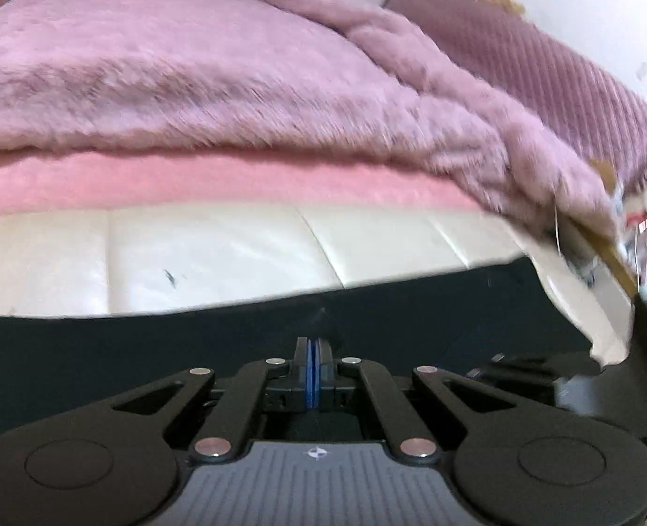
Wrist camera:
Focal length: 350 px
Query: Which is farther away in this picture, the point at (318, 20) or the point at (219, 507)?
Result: point at (318, 20)
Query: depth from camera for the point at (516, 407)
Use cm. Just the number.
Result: 6.9
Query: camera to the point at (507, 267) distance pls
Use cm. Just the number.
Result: 41.9
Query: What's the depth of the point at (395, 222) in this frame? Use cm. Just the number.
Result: 42.3
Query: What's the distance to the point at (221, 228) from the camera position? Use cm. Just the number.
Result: 31.3
